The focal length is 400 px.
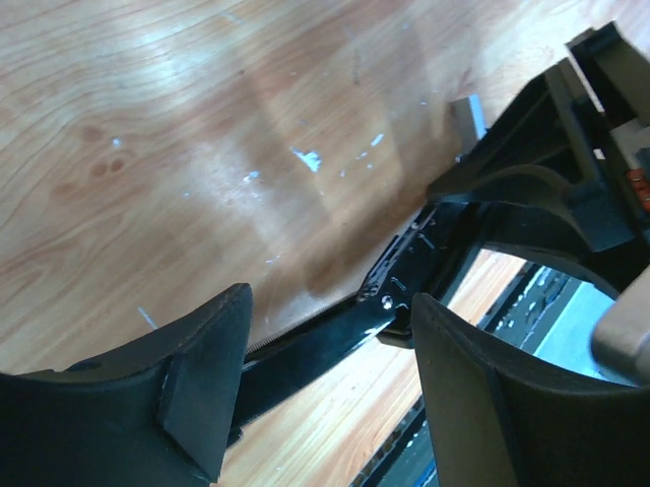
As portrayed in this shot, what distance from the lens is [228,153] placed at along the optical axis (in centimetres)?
14.9

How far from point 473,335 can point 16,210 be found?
131 millimetres

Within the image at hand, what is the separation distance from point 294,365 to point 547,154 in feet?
0.412

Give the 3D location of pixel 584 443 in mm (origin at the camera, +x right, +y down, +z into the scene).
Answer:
(32, 25, 50)

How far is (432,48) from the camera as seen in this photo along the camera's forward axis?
203 mm

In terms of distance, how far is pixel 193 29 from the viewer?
5.06 inches

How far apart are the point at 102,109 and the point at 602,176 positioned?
5.67 inches

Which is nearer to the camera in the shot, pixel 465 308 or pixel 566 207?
pixel 566 207

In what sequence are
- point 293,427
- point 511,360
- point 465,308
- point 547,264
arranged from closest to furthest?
1. point 511,360
2. point 547,264
3. point 293,427
4. point 465,308

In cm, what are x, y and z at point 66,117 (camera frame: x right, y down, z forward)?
(-7.7, -3.8, 11.4)

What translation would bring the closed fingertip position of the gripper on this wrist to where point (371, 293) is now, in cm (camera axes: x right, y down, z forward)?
(1.9, 0.3, 3.2)

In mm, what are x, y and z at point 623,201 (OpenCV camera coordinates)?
(79, -12, 105)

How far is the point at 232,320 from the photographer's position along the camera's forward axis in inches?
4.83

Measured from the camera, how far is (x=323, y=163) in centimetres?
18.1

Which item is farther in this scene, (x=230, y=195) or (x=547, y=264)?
(x=547, y=264)

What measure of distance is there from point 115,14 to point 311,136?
0.082 m

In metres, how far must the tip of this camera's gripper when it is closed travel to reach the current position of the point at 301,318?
0.057

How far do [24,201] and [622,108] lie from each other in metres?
0.198

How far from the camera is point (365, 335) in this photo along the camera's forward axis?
174mm

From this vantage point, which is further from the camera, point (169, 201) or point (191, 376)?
point (169, 201)

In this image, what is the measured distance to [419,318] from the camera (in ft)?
0.427

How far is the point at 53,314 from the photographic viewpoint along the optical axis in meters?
0.127

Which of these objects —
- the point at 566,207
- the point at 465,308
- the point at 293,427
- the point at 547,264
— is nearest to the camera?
the point at 566,207

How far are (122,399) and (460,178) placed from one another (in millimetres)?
174

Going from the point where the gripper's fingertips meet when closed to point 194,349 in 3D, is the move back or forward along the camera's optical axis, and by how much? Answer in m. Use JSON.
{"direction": "back", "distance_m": 0.059}

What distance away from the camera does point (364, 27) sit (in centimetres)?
17.2

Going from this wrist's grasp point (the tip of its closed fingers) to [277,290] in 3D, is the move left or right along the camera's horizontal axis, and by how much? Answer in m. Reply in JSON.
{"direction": "left", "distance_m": 0.024}
